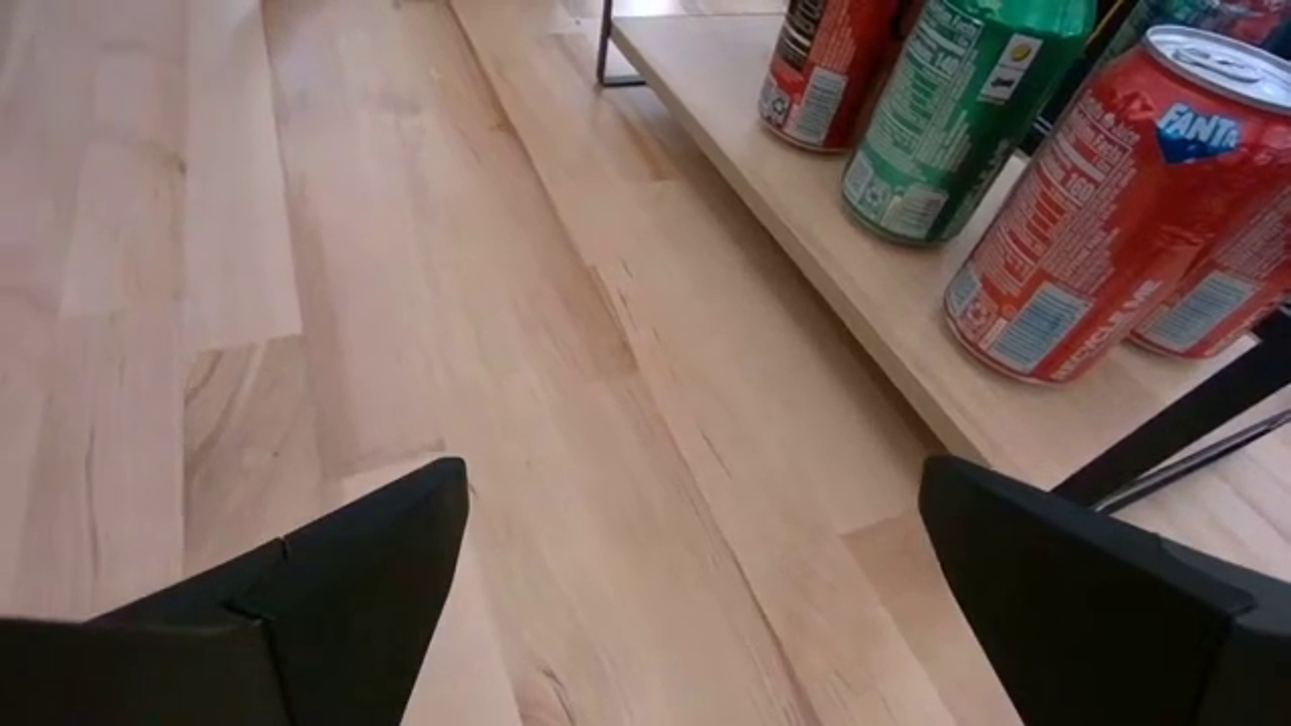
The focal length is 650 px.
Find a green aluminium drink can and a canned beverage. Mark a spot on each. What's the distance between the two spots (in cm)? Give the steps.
Green aluminium drink can: at (993, 49), depth: about 24.5 cm
Canned beverage: at (1235, 285), depth: about 26.1 cm
Offset across the image: about 13.8 cm
Depth offset = 26.1 - 24.5 = 1.6 cm
Straight-line distance = sqrt(offset across the image^2 + depth offset^2) = sqrt(13.8^2 + 1.6^2) = 13.9 cm
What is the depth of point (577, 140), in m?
0.424
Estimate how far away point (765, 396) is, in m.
0.306
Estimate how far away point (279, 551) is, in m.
0.071
